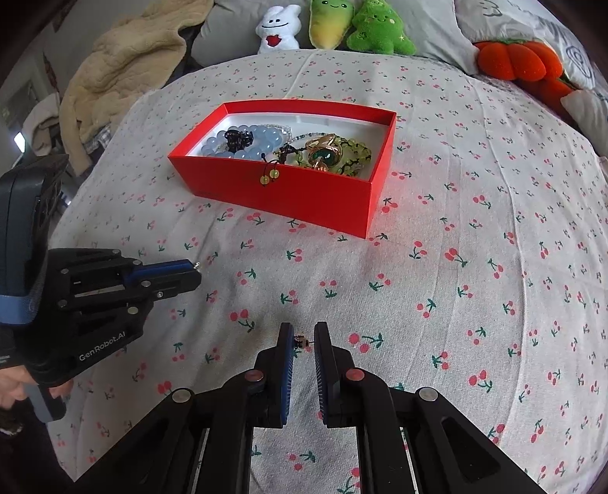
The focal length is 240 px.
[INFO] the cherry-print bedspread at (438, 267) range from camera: 14 cm
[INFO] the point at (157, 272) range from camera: 14 cm
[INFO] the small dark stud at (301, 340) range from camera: 13 cm
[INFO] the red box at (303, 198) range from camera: 16 cm
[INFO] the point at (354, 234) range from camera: 17 cm
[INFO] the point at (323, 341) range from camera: 9 cm
